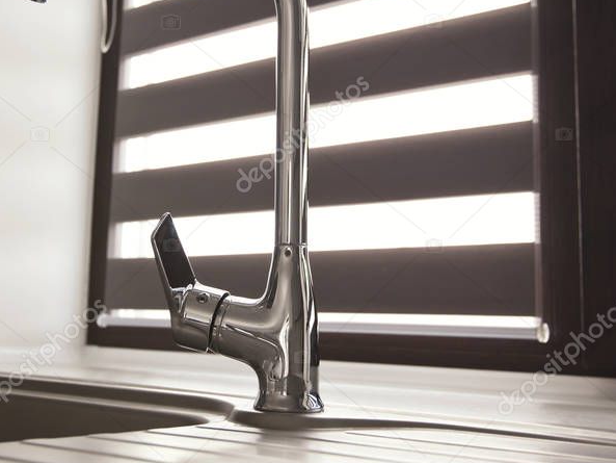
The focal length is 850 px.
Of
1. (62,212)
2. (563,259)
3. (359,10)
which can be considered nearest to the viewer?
(563,259)

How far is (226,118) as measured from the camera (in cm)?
135

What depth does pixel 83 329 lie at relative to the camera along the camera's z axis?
5.02ft

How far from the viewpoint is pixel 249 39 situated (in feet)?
4.49

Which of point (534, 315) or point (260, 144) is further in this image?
point (260, 144)

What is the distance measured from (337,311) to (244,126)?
35cm

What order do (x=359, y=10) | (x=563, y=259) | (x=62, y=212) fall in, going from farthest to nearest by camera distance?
(x=62, y=212) > (x=359, y=10) > (x=563, y=259)

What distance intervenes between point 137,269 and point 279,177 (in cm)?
76

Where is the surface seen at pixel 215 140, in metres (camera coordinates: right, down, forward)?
(-0.15, -0.15, 1.38)

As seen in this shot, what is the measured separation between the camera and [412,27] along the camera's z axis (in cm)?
116

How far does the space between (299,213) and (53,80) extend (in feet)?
2.94

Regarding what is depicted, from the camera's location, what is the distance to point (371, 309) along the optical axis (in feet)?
3.78

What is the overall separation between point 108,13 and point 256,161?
1.66 ft

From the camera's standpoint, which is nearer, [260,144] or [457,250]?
[457,250]

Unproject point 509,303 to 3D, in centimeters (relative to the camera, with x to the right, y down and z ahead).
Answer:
(24, 8, 104)

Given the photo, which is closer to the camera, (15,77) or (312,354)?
(312,354)

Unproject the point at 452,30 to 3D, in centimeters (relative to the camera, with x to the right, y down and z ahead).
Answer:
(19, -26, 113)

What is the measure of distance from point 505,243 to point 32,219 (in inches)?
32.5

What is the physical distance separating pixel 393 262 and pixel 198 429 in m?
0.48

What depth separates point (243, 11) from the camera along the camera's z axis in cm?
136

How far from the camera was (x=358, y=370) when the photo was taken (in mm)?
1152

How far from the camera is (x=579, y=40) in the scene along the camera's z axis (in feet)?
3.35

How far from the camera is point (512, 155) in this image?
1.06m
